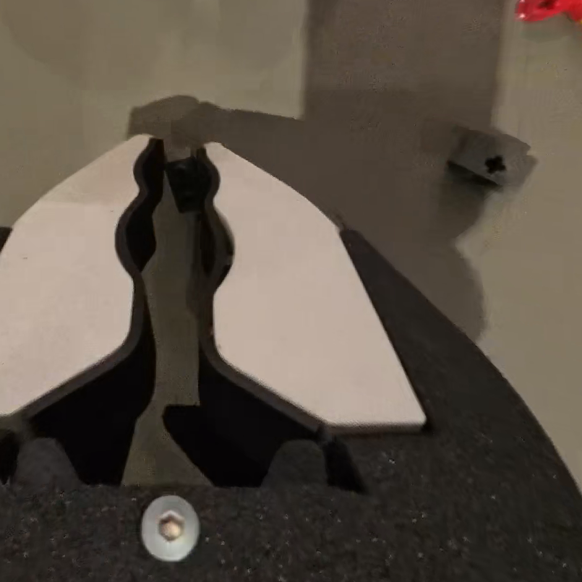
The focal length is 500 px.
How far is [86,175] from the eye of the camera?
99mm

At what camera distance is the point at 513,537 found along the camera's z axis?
0.218ft

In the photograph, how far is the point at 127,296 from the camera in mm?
78

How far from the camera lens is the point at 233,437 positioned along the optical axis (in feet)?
0.27
